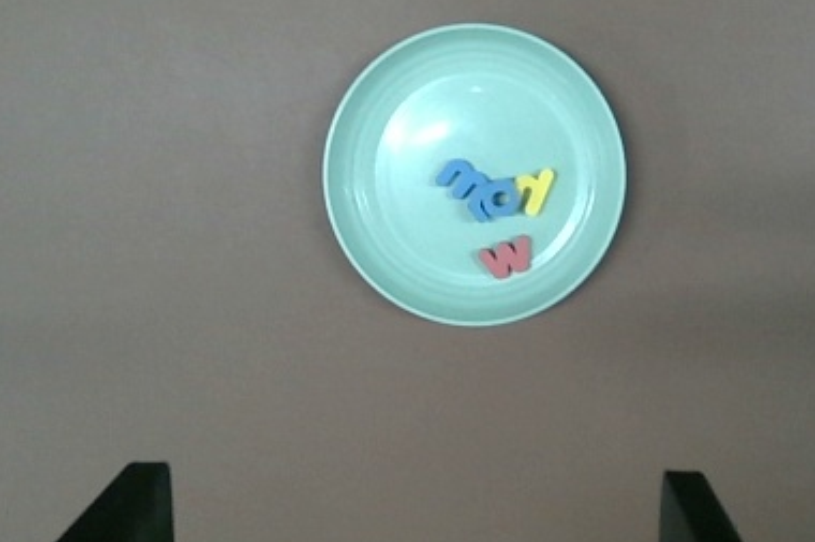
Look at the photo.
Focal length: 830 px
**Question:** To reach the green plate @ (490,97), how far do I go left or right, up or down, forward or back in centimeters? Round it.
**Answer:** Right by 2 centimeters, up by 9 centimeters and forward by 41 centimeters.

